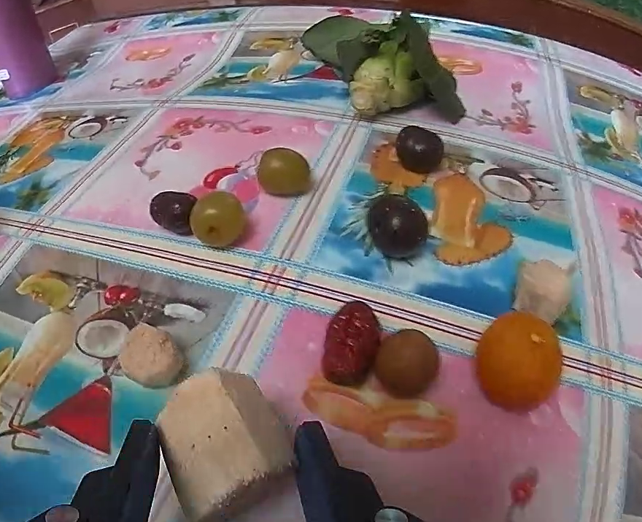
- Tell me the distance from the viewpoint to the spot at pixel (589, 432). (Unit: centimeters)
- Roughly 13.5 cm.
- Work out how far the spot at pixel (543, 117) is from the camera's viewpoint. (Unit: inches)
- Roughly 11.6 in.
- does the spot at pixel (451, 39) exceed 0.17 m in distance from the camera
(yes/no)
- Yes.
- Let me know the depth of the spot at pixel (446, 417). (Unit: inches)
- Roughly 5.5 in.
